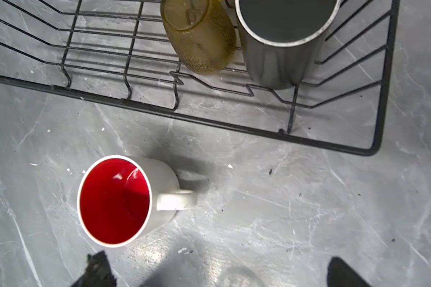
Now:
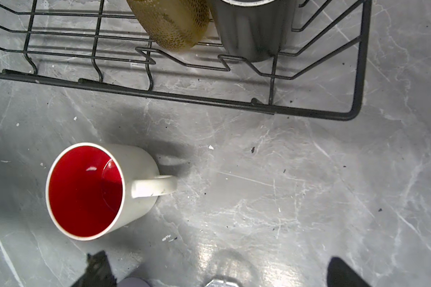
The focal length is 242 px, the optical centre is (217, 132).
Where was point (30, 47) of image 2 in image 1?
[66, 60]
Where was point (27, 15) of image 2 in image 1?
[66, 32]
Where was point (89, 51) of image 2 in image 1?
[121, 68]
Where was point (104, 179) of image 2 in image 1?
[127, 188]
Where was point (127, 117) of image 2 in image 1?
[152, 132]
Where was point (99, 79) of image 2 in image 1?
[128, 94]
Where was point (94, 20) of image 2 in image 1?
[127, 40]
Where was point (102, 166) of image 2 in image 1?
[126, 176]
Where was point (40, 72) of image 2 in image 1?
[73, 84]
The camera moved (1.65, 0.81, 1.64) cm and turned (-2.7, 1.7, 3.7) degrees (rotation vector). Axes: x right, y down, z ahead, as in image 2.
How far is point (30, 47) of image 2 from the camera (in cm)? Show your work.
In image 1: (66, 60)
Lens distortion: small, but non-square pixels can throw off triangulation
Depth by eye ≈ 35.2 cm
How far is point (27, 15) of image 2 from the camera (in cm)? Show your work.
In image 1: (66, 32)
Lens distortion: small, but non-square pixels can throw off triangulation
Depth by eye ≈ 36.0 cm
